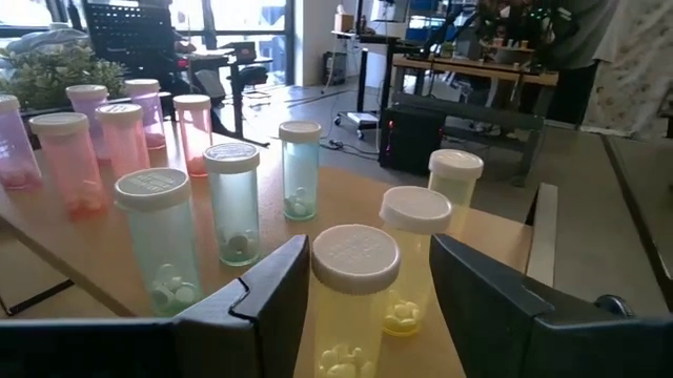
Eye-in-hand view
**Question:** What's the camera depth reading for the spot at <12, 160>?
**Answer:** Depth: 0.23 metres.

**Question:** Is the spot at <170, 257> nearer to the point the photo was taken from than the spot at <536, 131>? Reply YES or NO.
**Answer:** YES.

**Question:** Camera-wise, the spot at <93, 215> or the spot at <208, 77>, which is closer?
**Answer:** the spot at <93, 215>

